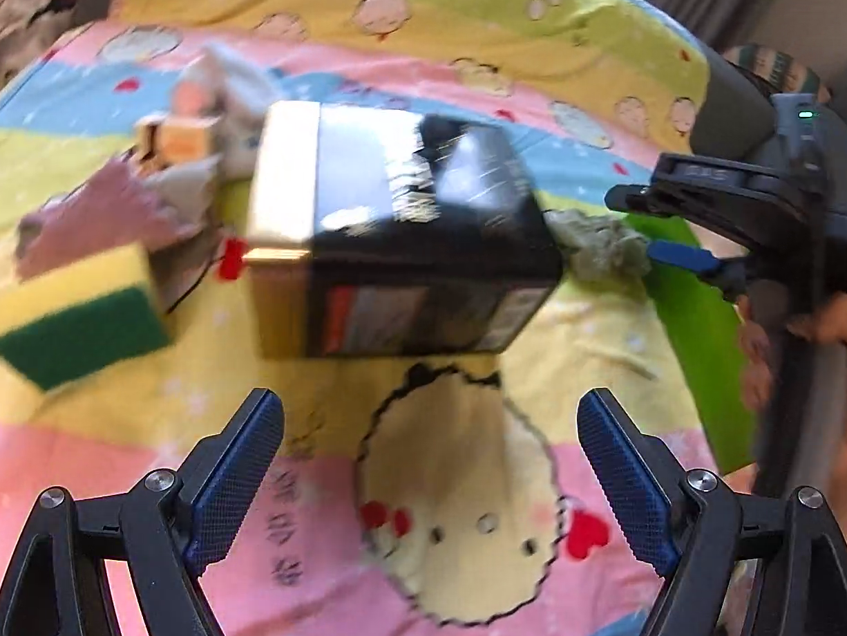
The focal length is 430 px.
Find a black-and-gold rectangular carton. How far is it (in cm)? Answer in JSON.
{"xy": [395, 239], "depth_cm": 17.3}
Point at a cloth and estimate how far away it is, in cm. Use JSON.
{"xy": [602, 246], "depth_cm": 33.3}
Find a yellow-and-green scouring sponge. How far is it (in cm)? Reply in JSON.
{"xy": [81, 315], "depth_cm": 13.5}
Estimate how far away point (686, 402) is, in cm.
29.2
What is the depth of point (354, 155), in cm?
19.9
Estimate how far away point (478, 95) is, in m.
0.477
